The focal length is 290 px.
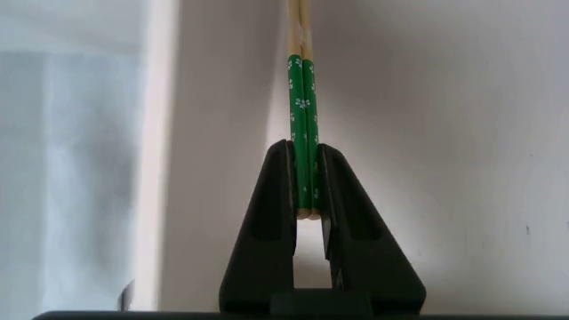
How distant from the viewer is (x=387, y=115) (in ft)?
0.79

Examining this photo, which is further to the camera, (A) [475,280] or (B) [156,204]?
(A) [475,280]

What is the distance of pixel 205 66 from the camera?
165 millimetres

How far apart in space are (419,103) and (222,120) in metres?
0.15

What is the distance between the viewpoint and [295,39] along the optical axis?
0.505ft

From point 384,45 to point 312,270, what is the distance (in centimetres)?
19.8

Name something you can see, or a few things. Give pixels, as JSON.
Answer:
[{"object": "chopsticks", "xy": [302, 141]}]

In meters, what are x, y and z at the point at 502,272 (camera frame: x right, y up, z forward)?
(0.167, -0.087, 0.220)

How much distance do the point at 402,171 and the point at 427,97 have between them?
6.2cm

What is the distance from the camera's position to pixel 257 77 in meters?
0.23

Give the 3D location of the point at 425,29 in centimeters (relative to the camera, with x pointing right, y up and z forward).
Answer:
(11.2, 10.2, 22.9)

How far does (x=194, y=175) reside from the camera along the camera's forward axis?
6.65 inches

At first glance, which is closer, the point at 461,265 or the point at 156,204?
the point at 156,204

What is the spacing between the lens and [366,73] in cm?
24.3

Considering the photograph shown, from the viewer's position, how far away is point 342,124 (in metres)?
0.25

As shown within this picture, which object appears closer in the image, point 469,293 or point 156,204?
point 156,204

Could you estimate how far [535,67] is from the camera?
0.21m

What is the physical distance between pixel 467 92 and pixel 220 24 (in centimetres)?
18.8
